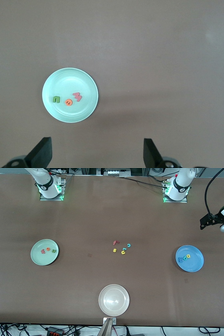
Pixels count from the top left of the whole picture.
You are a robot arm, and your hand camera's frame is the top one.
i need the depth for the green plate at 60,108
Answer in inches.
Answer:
I'd estimate 22.6 in.
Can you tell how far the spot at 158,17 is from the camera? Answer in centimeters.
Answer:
Its depth is about 55.8 cm.
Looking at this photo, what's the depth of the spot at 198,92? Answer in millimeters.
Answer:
Looks like 588 mm.
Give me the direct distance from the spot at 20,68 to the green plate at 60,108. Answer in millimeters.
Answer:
Around 208 mm.
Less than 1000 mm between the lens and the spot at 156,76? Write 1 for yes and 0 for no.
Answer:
1
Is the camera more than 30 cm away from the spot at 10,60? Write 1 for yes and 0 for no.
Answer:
1
